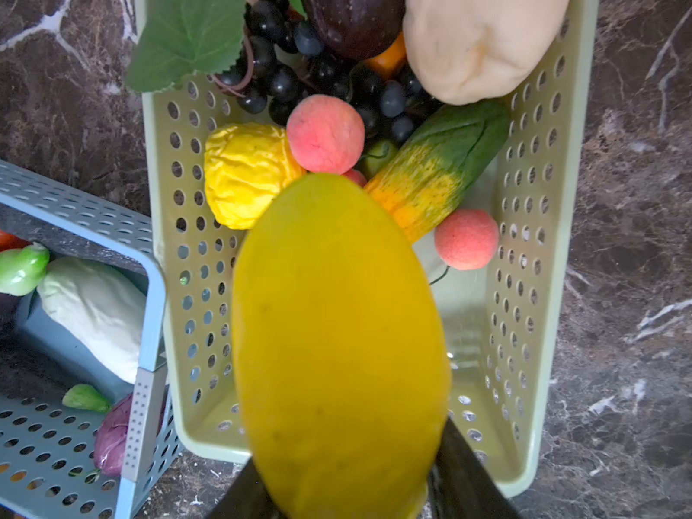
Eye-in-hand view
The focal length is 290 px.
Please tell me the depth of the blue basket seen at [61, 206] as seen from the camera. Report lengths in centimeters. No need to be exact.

20 centimeters

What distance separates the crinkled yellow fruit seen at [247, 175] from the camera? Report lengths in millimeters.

172 millimeters

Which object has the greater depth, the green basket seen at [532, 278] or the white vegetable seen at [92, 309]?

the white vegetable

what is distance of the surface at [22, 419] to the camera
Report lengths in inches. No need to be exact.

11 inches

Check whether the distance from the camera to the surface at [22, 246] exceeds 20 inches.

no

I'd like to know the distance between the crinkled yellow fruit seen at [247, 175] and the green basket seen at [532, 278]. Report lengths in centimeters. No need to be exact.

17 centimeters

